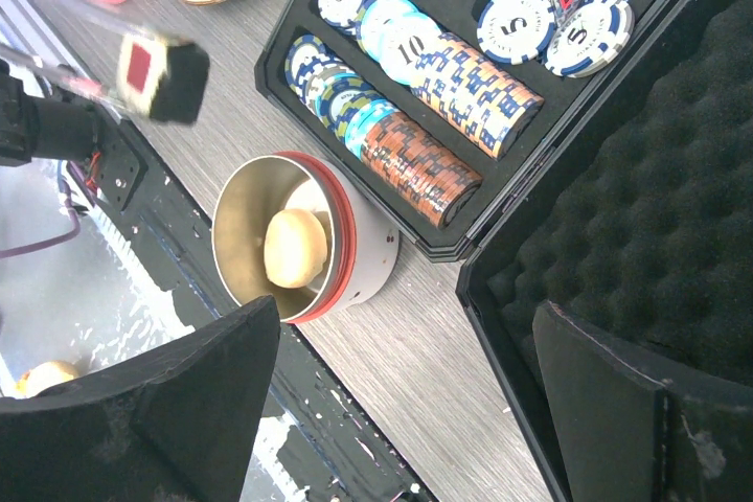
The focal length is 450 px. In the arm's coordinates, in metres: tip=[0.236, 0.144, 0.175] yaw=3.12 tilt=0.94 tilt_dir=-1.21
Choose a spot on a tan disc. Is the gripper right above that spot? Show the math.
Tan disc: pixel (294, 234)
Spot straight below the gripper: (499, 285)
Error right in the picture ≈ -0.148 m
Error up in the picture ≈ 0.030 m
Picture right, in the arm's axes = (cos(yaw), sin(yaw)) = (cos(3.12), sin(3.12)) = (-1.000, 0.022)
Picture up, in the arm's axes = (-sin(yaw), cos(yaw)) = (-0.022, -1.000)
Move = error right × picture right + error up × picture up = -0.148 × (-1.000, 0.022) + 0.030 × (-0.022, -1.000) = (0.147, -0.033) m
Target = tip + move = (0.236, 0.144) + (0.147, -0.033) = (0.383, 0.111) m
Distance to move = √(0.147² + (-0.033)²) = 0.151 m
Lined up (within 0.02 m)? 0.151 ≥ 0.02, so no
